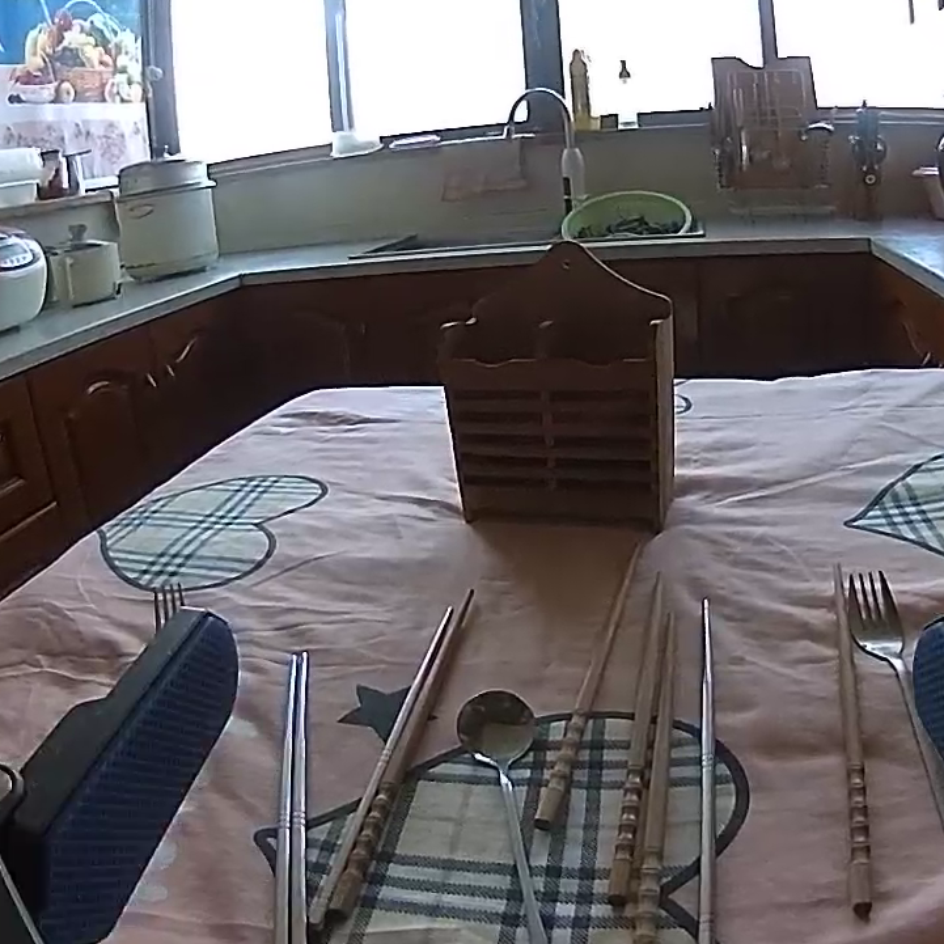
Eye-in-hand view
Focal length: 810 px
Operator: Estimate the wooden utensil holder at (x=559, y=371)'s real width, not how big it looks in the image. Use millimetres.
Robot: The wooden utensil holder at (x=559, y=371): about 142 millimetres.
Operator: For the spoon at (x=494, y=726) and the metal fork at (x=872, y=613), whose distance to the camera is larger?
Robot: The metal fork.
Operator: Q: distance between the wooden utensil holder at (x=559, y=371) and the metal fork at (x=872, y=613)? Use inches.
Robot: Just about 8.9 inches.
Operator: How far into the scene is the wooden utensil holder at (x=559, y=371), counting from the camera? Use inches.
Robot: I'd say 19.0 inches.
